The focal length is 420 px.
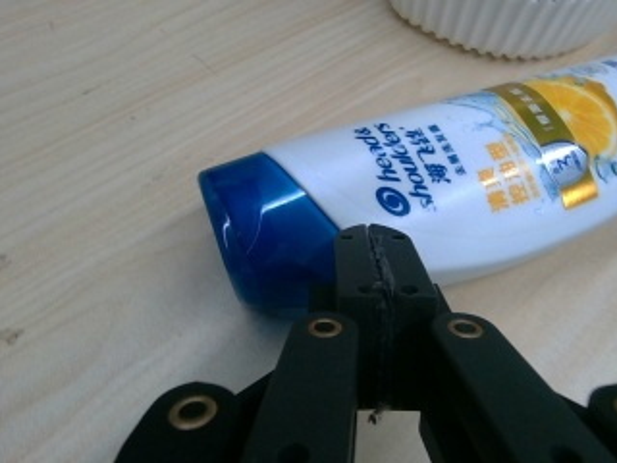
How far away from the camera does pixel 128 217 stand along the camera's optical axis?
0.151 meters

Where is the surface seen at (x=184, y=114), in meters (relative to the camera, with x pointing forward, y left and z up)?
(0.176, 0.051, 0.048)

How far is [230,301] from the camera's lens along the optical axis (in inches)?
5.34

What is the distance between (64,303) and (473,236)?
0.127 m

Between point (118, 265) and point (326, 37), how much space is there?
5.55 inches

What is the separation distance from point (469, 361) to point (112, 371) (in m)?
0.105

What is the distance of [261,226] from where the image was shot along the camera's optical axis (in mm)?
115

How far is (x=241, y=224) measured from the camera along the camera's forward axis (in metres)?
0.115

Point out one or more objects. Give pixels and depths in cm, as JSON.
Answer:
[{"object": "shampoo bottle", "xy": [463, 182], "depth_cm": 11.9}, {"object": "basket", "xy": [509, 22], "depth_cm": 17.5}]

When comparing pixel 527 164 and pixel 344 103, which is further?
pixel 344 103

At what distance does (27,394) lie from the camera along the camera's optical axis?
0.122m

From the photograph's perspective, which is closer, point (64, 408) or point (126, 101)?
point (64, 408)

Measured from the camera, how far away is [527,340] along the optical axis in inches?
5.08

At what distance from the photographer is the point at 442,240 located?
0.118 meters

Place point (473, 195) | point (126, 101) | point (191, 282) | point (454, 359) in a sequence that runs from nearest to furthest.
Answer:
point (454, 359)
point (473, 195)
point (191, 282)
point (126, 101)

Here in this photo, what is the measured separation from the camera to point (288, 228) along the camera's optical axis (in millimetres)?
114

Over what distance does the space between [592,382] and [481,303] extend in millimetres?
40

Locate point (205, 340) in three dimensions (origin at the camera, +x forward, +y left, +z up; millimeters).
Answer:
(129, 31, -33)
